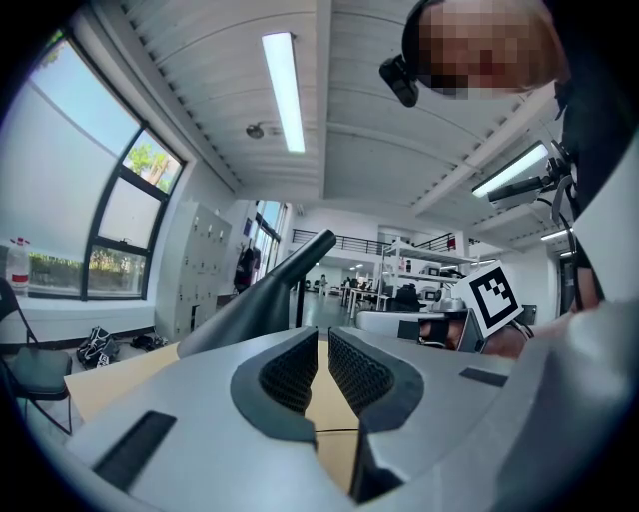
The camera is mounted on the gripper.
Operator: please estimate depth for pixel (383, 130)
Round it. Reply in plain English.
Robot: Relative to the camera, pixel (383, 130) sits at a depth of 1.4 metres.
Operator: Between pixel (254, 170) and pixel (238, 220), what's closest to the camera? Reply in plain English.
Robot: Looking at pixel (254, 170) and pixel (238, 220), the camera sits closer to pixel (254, 170).
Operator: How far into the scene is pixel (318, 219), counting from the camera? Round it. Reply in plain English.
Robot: The depth of pixel (318, 219) is 5.2 metres.
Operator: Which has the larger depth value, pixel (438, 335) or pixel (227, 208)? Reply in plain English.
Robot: For pixel (438, 335) versus pixel (227, 208), the deeper object is pixel (227, 208).
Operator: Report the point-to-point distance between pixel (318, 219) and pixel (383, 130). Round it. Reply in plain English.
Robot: Pixel (318, 219) and pixel (383, 130) are 4.0 metres apart.
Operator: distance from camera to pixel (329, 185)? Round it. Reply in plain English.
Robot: In this image, the depth of pixel (329, 185) is roughly 2.7 metres.
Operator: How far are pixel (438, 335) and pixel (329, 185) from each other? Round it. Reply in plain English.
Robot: Between pixel (438, 335) and pixel (329, 185), the distance is 2.9 metres.
